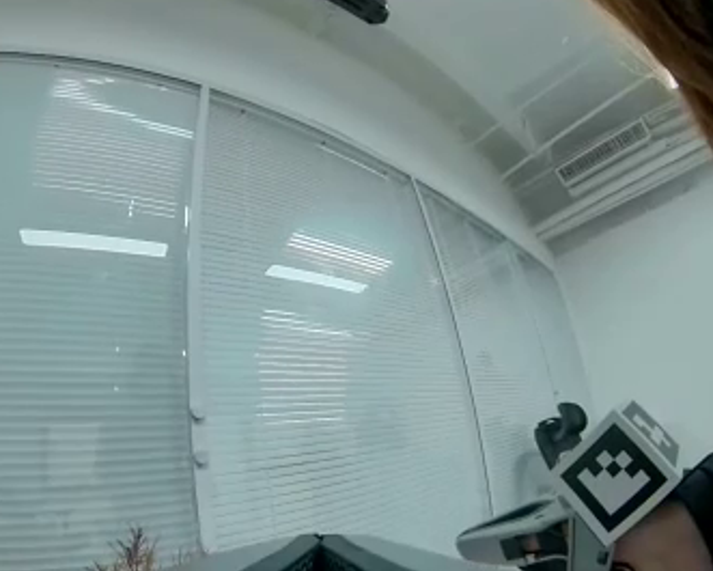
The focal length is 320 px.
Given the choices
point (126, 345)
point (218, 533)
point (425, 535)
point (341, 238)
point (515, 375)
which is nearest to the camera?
point (218, 533)

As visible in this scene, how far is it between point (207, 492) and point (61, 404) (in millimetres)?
367

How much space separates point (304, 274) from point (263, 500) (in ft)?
2.213

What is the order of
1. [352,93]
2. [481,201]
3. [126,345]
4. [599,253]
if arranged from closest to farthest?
[126,345], [352,93], [481,201], [599,253]

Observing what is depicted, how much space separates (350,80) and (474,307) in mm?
1606

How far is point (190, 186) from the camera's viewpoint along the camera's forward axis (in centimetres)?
92.7

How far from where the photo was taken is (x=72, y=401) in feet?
1.584

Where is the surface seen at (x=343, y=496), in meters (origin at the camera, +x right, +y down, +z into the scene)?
(-0.024, 0.554, 0.737)

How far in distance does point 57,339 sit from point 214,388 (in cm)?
37.2

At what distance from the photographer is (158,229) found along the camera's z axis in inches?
31.45

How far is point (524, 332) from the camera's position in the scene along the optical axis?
79.08 inches

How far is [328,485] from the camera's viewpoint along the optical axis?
0.726 meters

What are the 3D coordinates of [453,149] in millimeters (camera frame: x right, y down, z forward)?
(780, -1116, 2672)

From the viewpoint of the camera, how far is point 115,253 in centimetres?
69.5

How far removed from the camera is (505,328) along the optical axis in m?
1.821

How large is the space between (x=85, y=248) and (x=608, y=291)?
3825mm

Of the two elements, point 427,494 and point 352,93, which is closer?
point 427,494

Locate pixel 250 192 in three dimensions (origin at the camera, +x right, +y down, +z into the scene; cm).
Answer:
(-33.6, -31.4, 105.9)

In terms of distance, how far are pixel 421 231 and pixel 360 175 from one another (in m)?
0.391

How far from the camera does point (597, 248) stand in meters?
3.101

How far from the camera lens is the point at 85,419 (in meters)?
0.482

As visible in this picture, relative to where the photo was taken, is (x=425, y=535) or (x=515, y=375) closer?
(x=425, y=535)

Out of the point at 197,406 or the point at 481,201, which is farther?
the point at 481,201
